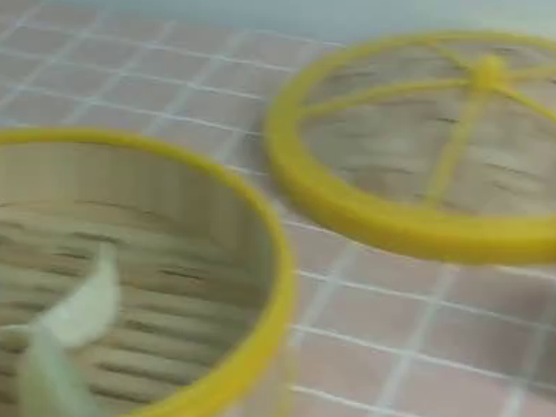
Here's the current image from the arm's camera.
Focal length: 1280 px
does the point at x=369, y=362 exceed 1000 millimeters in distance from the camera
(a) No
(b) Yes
a
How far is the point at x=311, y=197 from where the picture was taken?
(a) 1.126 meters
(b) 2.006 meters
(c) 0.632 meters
c
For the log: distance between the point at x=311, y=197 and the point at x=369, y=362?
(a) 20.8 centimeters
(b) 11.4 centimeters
b
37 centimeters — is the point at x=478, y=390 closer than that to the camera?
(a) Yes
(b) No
b
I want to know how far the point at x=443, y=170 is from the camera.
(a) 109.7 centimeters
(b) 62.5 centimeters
b
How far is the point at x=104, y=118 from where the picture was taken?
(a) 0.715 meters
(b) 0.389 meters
a
